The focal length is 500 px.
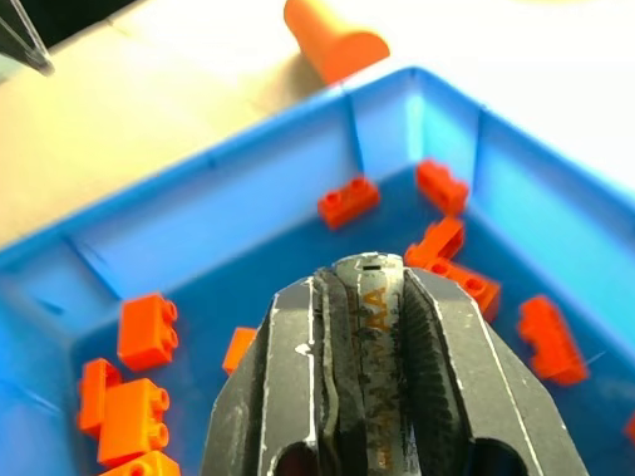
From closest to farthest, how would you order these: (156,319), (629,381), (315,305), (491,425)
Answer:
(491,425)
(315,305)
(629,381)
(156,319)

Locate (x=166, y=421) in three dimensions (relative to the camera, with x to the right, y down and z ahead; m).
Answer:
(-0.061, 0.074, 0.200)

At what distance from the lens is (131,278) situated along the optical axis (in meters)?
0.24

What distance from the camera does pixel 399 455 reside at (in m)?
0.08

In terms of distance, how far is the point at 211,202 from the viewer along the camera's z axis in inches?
9.18

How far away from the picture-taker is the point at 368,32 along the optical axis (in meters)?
0.29

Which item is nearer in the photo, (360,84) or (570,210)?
(570,210)

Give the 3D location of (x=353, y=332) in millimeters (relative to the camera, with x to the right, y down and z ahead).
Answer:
(6, 16, 87)

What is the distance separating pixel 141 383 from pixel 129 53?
0.36m

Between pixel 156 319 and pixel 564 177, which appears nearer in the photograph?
pixel 564 177

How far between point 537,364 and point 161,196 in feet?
0.55

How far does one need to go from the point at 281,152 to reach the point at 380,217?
59 mm

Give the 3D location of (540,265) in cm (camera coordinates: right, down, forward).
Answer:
(9.2, 1.1, 20.5)

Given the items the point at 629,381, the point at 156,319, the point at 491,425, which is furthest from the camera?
the point at 156,319

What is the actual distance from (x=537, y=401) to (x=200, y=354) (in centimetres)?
18.1

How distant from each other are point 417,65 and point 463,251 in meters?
0.09

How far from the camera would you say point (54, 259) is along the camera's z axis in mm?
219

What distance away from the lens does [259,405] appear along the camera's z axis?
62 millimetres

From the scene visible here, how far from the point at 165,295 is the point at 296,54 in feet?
0.73

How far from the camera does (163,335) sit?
21.6cm

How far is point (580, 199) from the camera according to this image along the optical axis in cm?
17.0

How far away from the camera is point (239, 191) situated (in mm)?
235

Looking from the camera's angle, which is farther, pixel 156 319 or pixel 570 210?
pixel 156 319
